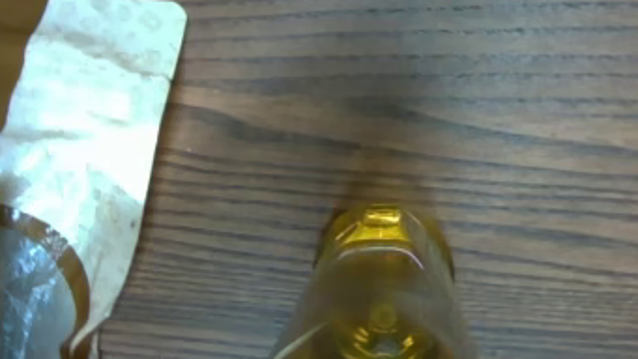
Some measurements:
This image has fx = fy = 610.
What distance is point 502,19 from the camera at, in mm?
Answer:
Point 502,19 has a depth from the camera of 191 mm.
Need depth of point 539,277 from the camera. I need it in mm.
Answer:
From where the picture was taken, point 539,277 is about 199 mm away.
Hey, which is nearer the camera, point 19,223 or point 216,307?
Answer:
Comparing point 19,223 and point 216,307, the smaller distance from the camera belongs to point 19,223.
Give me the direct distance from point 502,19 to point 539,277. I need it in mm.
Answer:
A string stretched from point 502,19 to point 539,277 would measure 87 mm.
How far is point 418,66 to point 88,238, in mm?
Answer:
From point 418,66 to point 88,238 it is 116 mm.
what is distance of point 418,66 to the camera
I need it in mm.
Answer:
Seen from the camera, point 418,66 lies at a depth of 196 mm.
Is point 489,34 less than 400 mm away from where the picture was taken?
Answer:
yes
